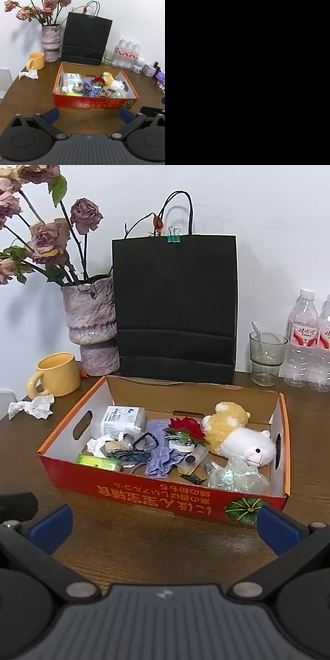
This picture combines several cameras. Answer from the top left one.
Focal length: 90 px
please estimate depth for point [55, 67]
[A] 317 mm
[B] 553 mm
[B]
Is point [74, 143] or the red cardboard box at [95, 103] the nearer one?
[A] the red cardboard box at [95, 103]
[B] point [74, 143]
[B]
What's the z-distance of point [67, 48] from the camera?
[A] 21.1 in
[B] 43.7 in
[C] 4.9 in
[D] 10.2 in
[A]
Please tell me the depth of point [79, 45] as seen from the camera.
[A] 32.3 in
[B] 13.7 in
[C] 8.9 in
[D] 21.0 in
[D]
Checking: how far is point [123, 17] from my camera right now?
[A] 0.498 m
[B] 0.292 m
[A]
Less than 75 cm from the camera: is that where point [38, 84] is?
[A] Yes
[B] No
[A]
